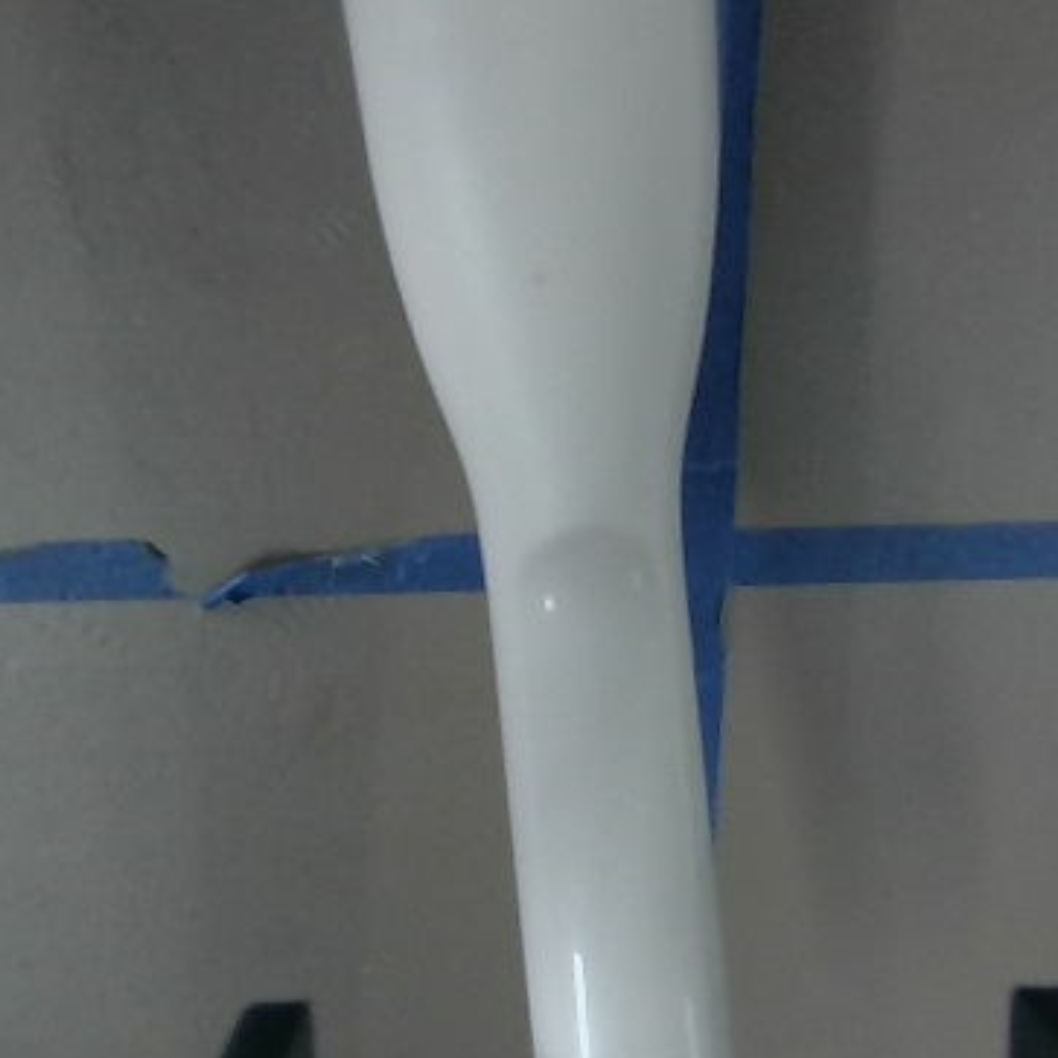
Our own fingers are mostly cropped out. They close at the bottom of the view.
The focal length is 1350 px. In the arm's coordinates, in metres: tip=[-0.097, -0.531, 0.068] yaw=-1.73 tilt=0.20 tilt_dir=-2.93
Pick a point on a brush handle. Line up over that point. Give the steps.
Brush handle: at (531, 13)
Spot straight below the gripper: (654, 1045)
Gap right in the picture ~ -0.011 m
Gap up in the picture ~ 0.115 m
Picture right, in the arm's axes = (cos(yaw), sin(yaw)) = (cos(-1.73), sin(-1.73)) = (-0.159, -0.987)
Picture up, in the arm's axes = (-sin(yaw), cos(yaw)) = (0.987, -0.159)
Move = gap right * picture right + gap up * picture up = -0.011 * (-0.159, -0.987) + 0.115 * (0.987, -0.159) = (0.115, -0.007) m
Target = tip + move = (-0.097, -0.531) + (0.115, -0.007) = (0.018, -0.538) m
Distance to move = sqrt(0.115**2 + (-0.007)**2) = 0.115 m
Lined up to begin with (within 0.02 m)? 0.115 >= 0.02, so no
